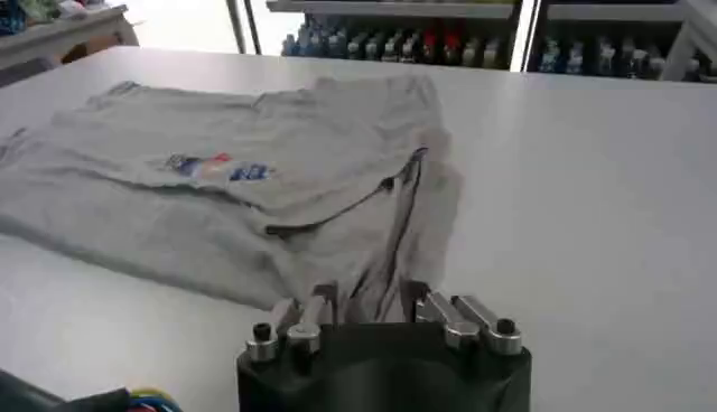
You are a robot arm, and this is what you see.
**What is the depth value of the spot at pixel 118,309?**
27.9cm

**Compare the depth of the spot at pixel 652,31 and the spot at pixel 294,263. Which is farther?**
the spot at pixel 652,31

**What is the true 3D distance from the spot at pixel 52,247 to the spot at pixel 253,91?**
34.5cm

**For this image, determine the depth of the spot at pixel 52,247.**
33.6cm

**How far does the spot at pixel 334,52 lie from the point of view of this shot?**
142.0cm

